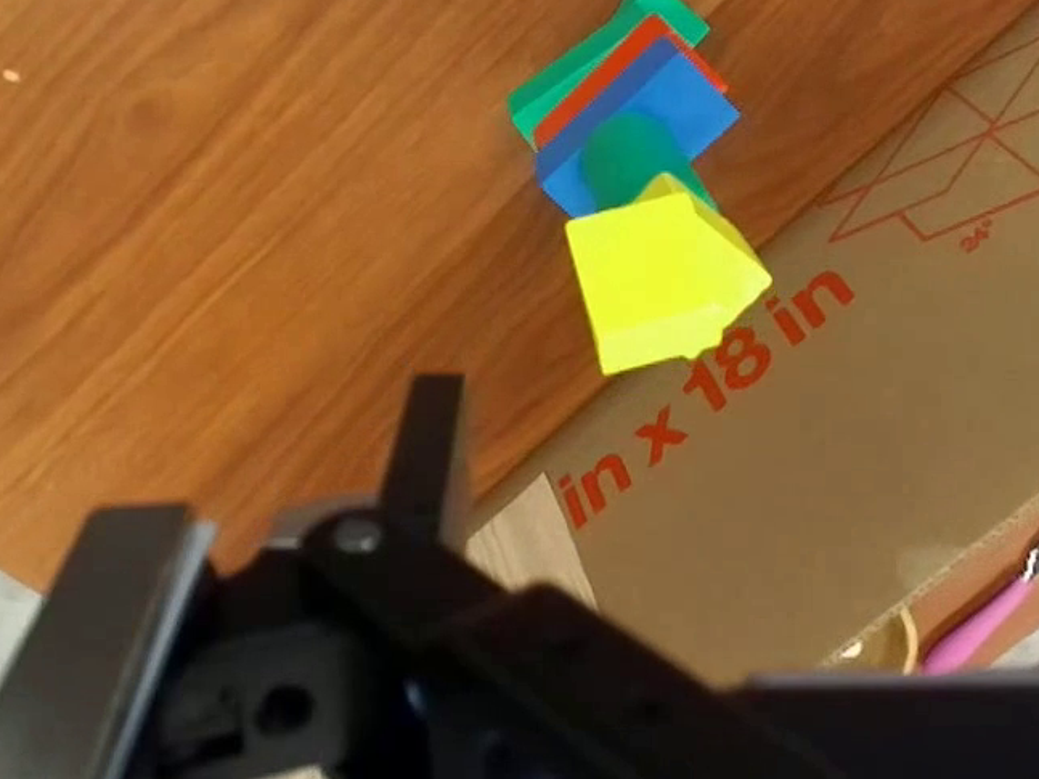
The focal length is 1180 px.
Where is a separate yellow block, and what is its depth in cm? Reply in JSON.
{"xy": [668, 267], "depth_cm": 26.8}
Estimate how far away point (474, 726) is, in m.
0.09
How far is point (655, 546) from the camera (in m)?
0.49
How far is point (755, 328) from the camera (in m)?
0.52
